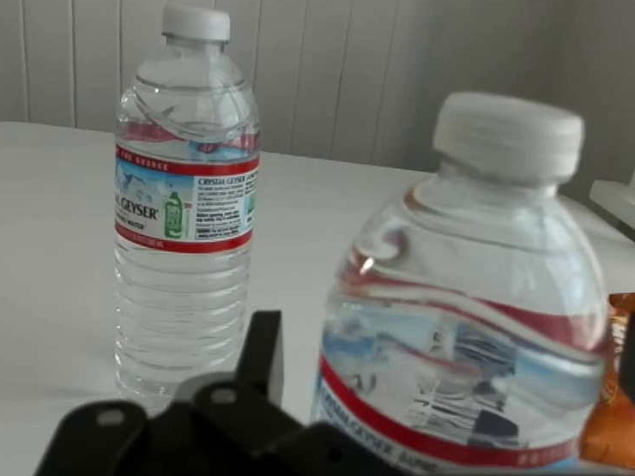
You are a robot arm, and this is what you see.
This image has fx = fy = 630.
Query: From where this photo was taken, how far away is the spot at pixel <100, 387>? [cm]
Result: 33.5 centimetres
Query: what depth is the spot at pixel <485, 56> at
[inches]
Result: 42.6 inches
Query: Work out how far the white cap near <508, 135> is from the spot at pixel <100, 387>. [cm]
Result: 28.5 centimetres
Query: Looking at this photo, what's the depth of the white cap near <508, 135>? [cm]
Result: 11.3 centimetres
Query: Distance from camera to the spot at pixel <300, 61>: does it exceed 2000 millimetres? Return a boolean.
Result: false
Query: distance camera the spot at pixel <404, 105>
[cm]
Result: 111.1 centimetres
